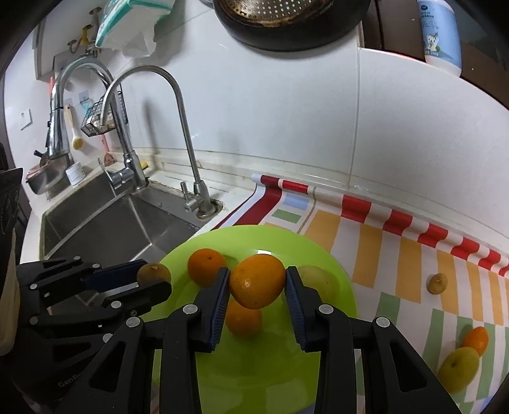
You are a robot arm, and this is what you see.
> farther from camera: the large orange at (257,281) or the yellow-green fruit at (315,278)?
yellow-green fruit
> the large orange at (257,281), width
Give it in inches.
1.4
